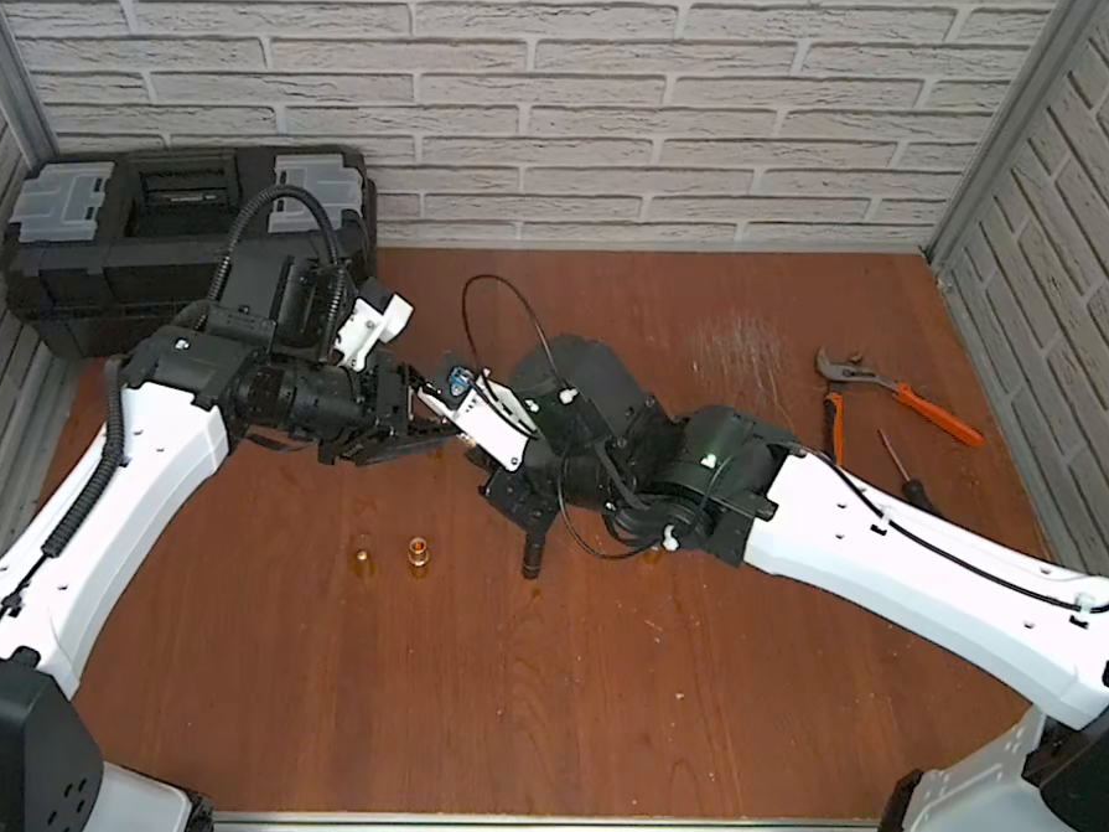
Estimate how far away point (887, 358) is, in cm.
111.2
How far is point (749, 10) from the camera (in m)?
1.005
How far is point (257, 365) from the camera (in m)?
0.587
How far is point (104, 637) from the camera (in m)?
0.486
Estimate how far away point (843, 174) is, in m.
1.180
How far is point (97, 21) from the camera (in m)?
1.016
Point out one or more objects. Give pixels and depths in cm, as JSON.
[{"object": "orange handled pliers", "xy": [833, 375], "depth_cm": 108.9}]
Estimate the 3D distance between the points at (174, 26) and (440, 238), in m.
0.444
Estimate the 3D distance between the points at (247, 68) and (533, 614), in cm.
69.8
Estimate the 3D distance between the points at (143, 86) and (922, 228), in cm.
104.8
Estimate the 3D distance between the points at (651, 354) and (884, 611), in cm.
65.5
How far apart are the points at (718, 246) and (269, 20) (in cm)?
66.7
